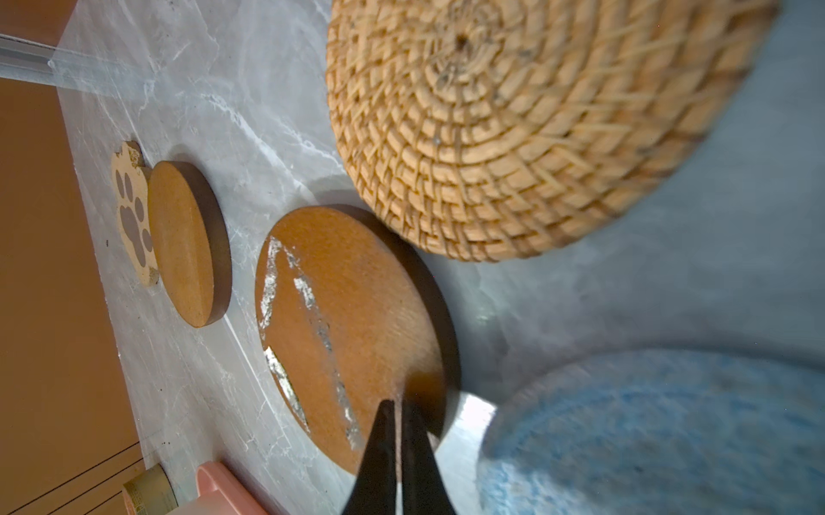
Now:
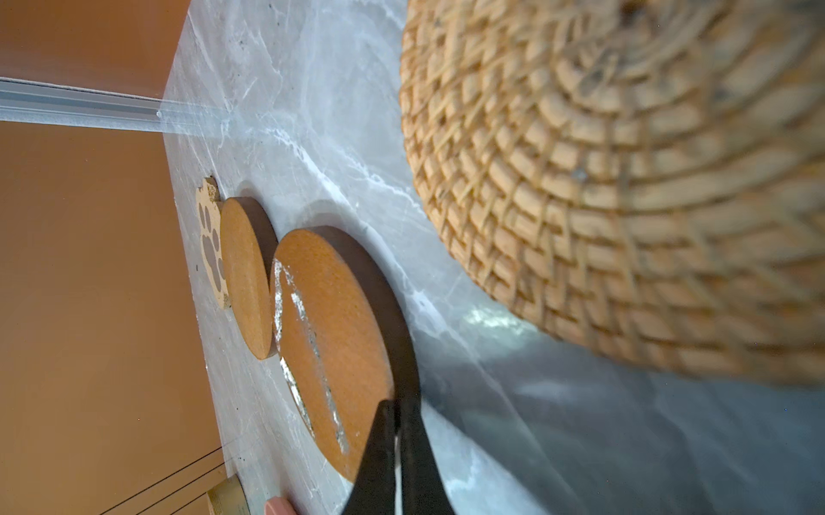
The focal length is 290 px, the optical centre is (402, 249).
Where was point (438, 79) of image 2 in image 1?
[354, 67]
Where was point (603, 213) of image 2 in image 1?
[449, 166]
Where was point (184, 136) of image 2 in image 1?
[92, 94]
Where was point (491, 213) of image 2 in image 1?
[388, 167]
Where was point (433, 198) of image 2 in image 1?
[351, 158]
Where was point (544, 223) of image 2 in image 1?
[419, 173]
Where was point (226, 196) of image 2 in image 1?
[151, 161]
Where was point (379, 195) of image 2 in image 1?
[311, 158]
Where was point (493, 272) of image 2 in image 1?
[390, 210]
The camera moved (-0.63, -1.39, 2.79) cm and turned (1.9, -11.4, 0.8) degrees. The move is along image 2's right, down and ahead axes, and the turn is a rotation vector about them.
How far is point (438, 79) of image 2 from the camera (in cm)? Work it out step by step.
Same point in image 1: (354, 67)
Lens distortion: small, but non-square pixels can throw off triangulation
Depth by eye ≈ 7.0 cm
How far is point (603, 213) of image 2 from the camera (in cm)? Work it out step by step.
Same point in image 1: (449, 166)
Lens distortion: small
Without the rotation = (449, 166) rotated by (-1.9, 11.4, -0.8) degrees = (509, 171)
Parallax in x = 509 − 603 = -94 px
Pixels from centre = 509 − 402 = 107 px
Depth = (focal length × move right − pixels from centre × move ahead) / parallax = (290 × (-0.63) − 107 × 2.79) / (-94) = (-182.7 − 298.53) / (-94) = -481.23 / (-94) = 5.1 cm
